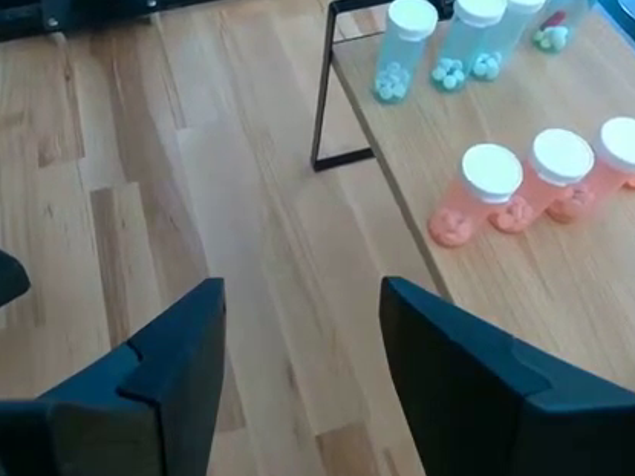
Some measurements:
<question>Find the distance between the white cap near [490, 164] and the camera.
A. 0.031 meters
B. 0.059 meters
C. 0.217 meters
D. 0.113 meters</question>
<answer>C.</answer>
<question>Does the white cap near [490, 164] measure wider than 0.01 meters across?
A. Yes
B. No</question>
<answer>A.</answer>
